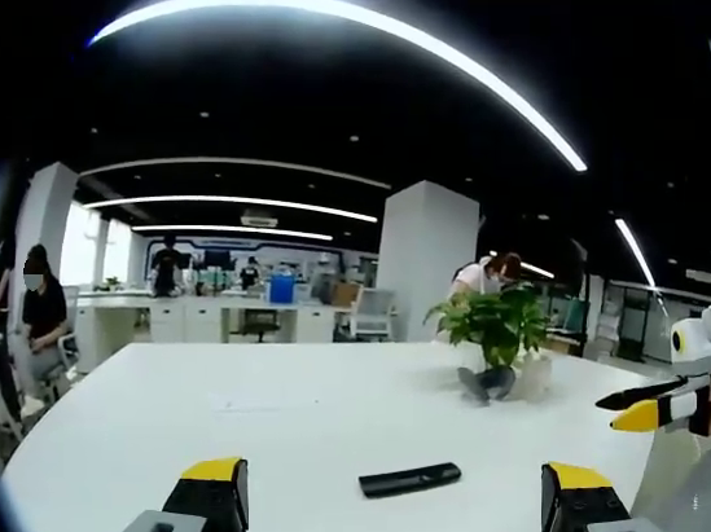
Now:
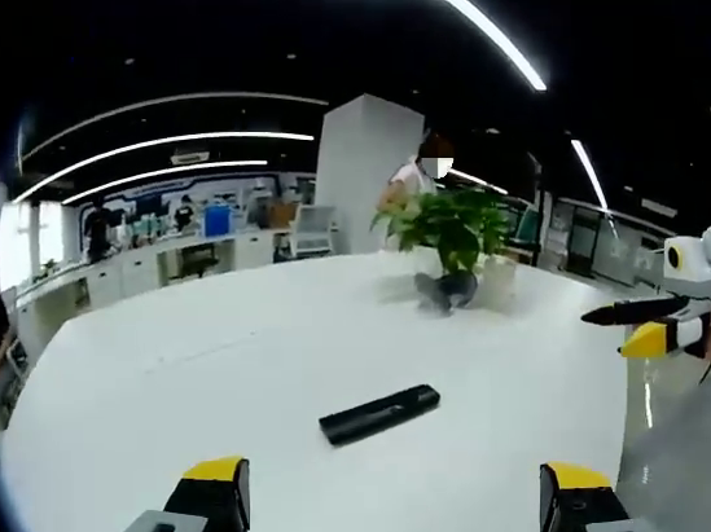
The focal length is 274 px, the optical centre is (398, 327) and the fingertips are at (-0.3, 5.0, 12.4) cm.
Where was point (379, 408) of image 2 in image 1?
[410, 476]
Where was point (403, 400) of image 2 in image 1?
[430, 473]
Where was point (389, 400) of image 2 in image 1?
[418, 471]
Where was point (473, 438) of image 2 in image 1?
[485, 507]
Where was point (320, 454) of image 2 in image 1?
[354, 504]
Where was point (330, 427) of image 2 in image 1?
[367, 484]
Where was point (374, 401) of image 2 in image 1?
[406, 471]
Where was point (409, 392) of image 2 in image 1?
[437, 467]
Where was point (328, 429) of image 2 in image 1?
[365, 485]
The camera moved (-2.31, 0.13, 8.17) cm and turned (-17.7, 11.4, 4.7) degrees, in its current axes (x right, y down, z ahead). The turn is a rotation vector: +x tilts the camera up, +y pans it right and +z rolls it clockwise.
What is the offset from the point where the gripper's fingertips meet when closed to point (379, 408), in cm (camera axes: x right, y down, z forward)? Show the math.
In image 1: (410, 476)
Lens distortion: too large to triangulate
Estimated depth ≈ 31.1 cm
Right of the camera ≈ -2.3 cm
Down from the camera ≈ 9.4 cm
From the fingertips = (right, down, depth) − fingertips = (-2.3, 9.4, 31.1) − (-0.3, 5.0, 12.4) = (-2.0, 4.4, 18.7) cm
Between the fingers? no
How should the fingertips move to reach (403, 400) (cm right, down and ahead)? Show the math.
In image 1: (430, 473)
Lens distortion: too large to triangulate
Estimated depth ≈ 32.8 cm
Right of the camera ≈ 0.6 cm
Down from the camera ≈ 8.9 cm
From the fingertips = (right, down, depth) − fingertips = (0.6, 8.9, 32.8) − (-0.3, 5.0, 12.4) = (0.9, 3.9, 20.4) cm
Between the fingers? no
